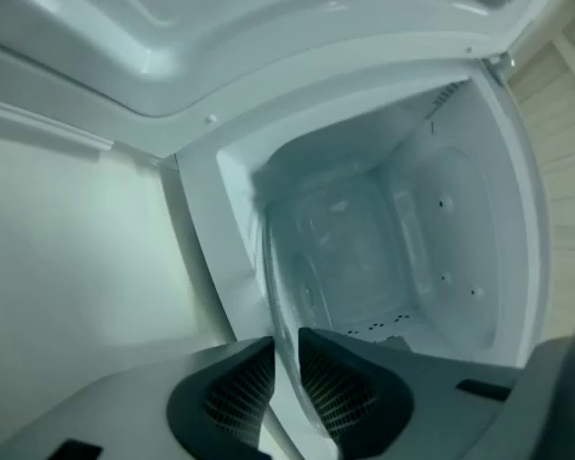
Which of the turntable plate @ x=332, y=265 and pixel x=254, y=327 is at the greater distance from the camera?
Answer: turntable plate @ x=332, y=265
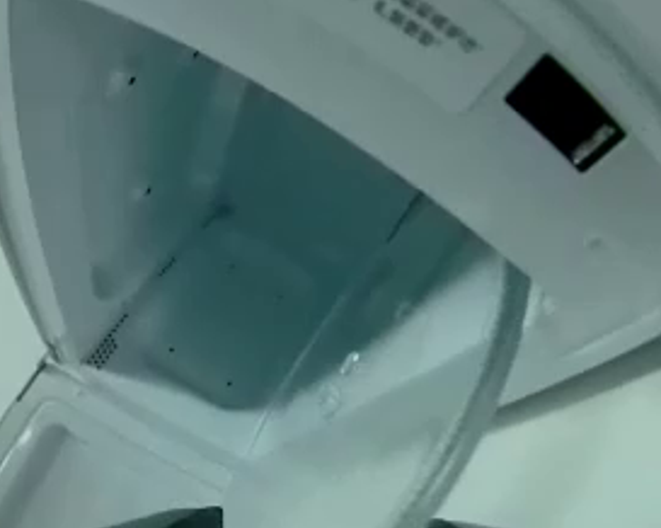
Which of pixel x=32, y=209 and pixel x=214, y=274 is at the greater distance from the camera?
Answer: pixel x=214, y=274
